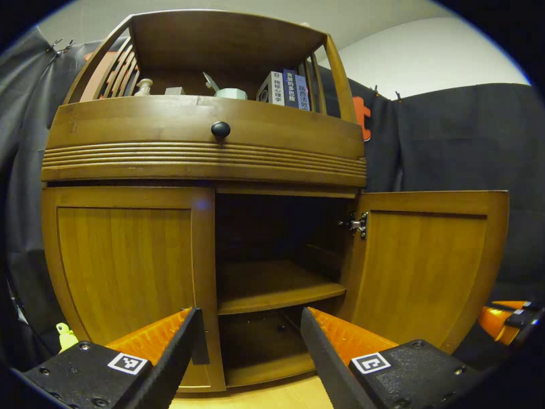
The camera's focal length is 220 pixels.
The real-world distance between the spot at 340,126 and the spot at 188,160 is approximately 26 centimetres.
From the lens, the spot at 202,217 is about 27 centimetres away.
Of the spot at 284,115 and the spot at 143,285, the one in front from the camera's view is the spot at 143,285.
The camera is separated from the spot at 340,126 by 34 centimetres.
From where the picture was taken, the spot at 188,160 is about 25 centimetres away.
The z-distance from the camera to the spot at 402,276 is 27 centimetres.
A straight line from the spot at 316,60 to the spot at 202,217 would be 62 centimetres long.
